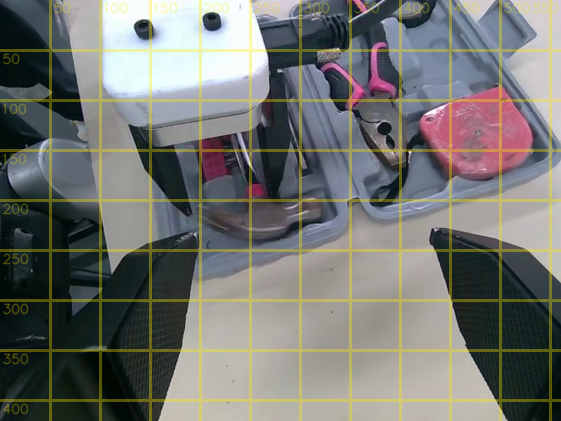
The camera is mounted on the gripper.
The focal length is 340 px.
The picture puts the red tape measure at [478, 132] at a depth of 21.2 cm.
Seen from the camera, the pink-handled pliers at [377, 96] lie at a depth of 23.5 cm.
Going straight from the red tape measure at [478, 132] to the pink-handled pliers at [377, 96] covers 6.7 cm.
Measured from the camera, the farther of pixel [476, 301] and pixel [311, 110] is pixel [311, 110].
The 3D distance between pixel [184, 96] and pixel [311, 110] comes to 15.3 cm.
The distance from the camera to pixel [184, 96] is 9.5 cm.
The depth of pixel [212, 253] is 21.9 cm.
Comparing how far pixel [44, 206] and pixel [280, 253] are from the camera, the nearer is pixel [280, 253].
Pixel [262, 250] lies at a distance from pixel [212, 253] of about 3.4 cm.
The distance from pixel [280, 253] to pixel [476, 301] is 13.8 cm.
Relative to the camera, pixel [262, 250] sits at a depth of 20.9 cm.
